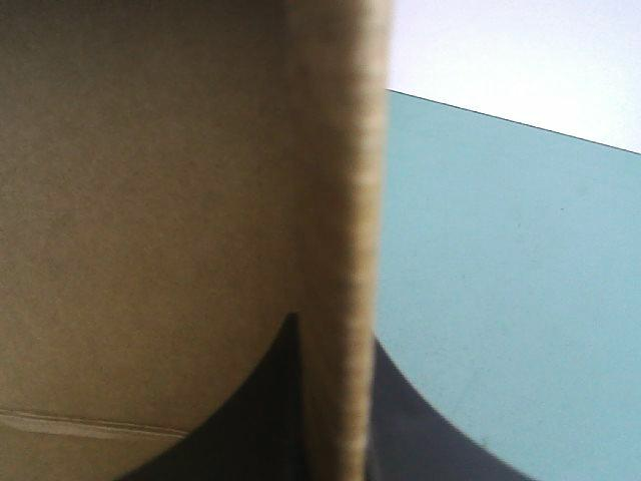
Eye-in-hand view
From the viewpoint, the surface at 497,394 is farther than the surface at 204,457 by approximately 37 cm.
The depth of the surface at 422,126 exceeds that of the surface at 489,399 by 15 cm.
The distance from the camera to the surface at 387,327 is 46 cm.
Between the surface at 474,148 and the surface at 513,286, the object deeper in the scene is the surface at 474,148.
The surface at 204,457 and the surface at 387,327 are 41 cm apart.
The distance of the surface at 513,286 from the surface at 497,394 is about 11 cm.
